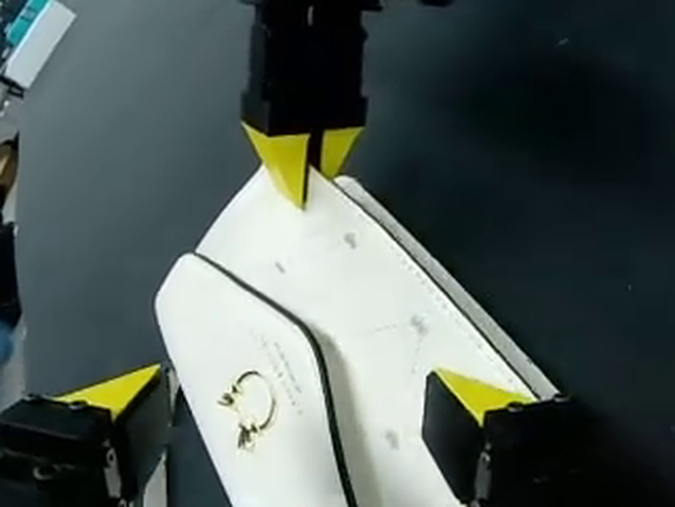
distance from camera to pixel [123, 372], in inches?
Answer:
Roughly 12.9 inches.
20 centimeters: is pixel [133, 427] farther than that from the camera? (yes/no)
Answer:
No.
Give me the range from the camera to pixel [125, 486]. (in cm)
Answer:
Roughly 8.4 centimeters.
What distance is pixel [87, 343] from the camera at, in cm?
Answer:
Roughly 37.5 centimeters.
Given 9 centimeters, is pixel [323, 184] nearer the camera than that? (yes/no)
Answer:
No.
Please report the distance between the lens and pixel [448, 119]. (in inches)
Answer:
Roughly 9.3 inches.
